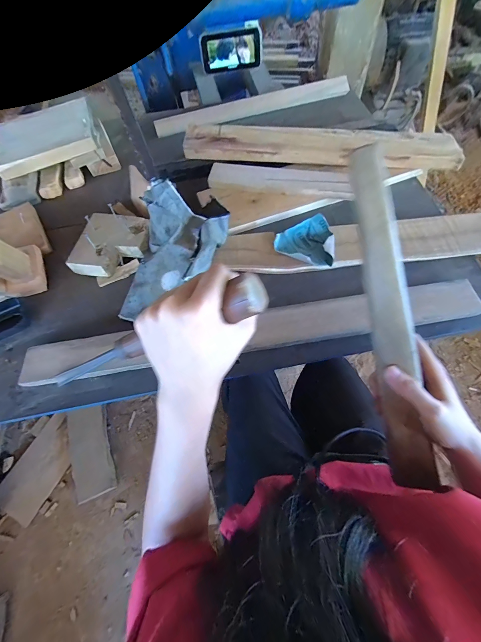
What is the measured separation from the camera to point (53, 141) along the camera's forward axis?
1.561ft

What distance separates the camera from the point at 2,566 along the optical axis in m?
0.832

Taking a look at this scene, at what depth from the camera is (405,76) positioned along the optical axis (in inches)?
44.24

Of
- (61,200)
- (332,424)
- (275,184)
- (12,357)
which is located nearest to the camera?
(12,357)

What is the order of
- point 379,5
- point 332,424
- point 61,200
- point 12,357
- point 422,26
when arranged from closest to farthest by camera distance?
point 12,357, point 61,200, point 332,424, point 379,5, point 422,26

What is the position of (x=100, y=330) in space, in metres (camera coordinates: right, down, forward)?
(-0.216, 0.015, 0.416)

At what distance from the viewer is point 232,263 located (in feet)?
1.326

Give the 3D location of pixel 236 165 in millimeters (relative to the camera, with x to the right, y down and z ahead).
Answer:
(-7, -271, 471)

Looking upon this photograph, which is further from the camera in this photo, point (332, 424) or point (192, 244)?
point (332, 424)

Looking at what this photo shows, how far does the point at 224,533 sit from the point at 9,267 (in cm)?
48.7

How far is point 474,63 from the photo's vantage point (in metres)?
1.411

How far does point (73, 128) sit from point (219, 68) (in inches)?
17.69

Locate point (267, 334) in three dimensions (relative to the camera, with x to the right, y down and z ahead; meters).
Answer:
(0.037, 0.017, 0.360)

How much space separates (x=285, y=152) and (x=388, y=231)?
0.321 m

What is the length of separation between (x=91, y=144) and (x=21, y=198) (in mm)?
160

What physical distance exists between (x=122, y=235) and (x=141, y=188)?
9.3cm

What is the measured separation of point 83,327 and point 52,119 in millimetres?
389

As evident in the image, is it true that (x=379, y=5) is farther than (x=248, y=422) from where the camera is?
Yes

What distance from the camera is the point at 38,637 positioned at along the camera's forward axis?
0.799m

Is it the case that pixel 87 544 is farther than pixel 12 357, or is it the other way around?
pixel 87 544

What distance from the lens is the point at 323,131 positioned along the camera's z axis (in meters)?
0.489

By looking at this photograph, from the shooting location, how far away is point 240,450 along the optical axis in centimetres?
53.8

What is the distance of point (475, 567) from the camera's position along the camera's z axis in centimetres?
17.9
